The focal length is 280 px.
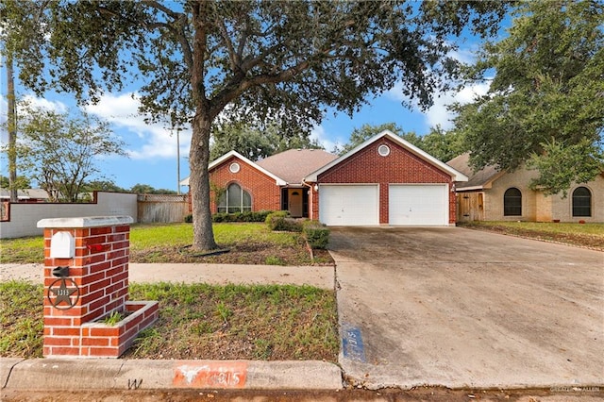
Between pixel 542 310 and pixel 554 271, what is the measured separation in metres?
2.81

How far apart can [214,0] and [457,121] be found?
16744 millimetres

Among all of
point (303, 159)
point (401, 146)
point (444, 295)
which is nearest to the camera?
point (444, 295)

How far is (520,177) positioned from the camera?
57.7 feet

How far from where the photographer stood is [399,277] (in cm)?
532

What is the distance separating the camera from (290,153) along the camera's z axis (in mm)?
24156

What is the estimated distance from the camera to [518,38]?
13.3m

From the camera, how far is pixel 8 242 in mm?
9055

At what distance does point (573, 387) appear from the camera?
238 centimetres

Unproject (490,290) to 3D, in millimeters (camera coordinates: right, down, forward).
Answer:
(3085, 1462, 4645)

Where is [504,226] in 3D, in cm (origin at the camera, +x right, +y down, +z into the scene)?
(990, 127, 1387)

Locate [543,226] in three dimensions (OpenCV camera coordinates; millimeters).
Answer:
(11998, 1291, 14102)

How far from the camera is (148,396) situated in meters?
2.28

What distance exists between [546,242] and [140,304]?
1181 centimetres

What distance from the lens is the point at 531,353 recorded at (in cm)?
282

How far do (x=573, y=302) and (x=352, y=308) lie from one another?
332 centimetres

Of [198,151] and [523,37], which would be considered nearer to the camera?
[198,151]

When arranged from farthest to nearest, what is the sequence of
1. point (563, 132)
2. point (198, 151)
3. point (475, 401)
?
1. point (563, 132)
2. point (198, 151)
3. point (475, 401)

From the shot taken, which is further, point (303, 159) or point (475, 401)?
point (303, 159)

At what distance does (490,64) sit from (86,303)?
61.1 feet

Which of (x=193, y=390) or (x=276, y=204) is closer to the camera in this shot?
(x=193, y=390)

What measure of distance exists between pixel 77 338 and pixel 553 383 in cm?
414

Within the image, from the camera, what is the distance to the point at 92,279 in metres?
2.58
